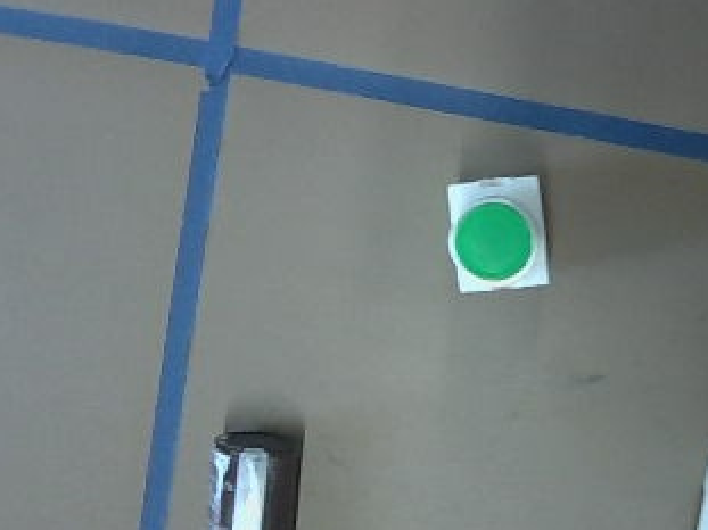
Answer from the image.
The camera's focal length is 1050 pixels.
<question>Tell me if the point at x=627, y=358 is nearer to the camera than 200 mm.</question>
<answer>no</answer>
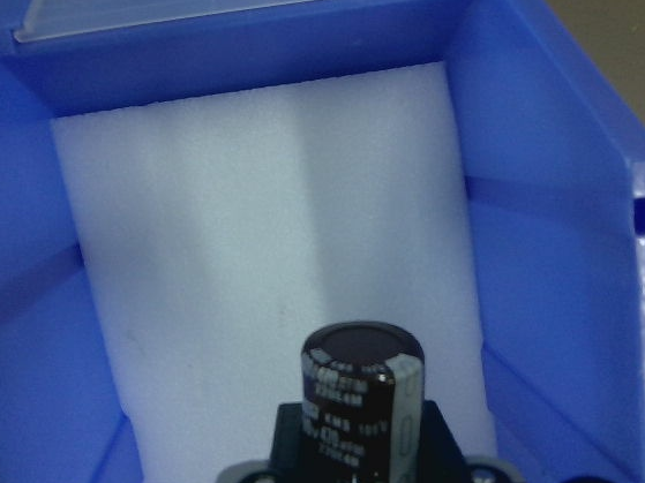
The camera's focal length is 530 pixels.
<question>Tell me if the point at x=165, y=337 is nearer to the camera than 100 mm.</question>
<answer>no</answer>
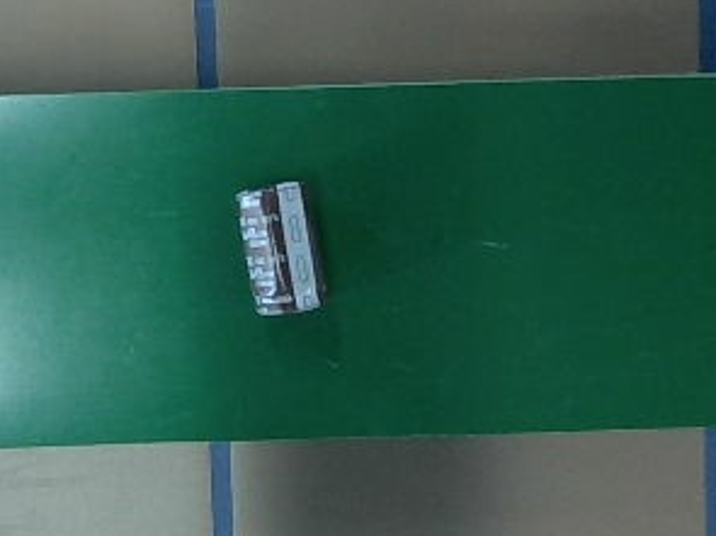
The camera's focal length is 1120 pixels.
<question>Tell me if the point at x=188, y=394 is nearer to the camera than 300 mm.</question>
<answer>no</answer>
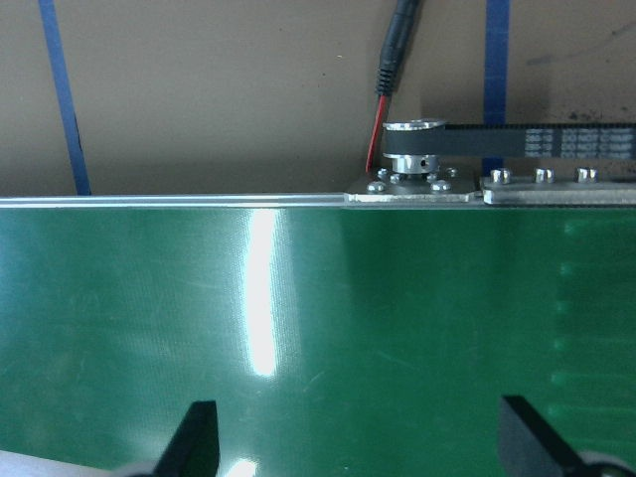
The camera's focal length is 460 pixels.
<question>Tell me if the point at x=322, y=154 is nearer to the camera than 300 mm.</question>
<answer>yes</answer>
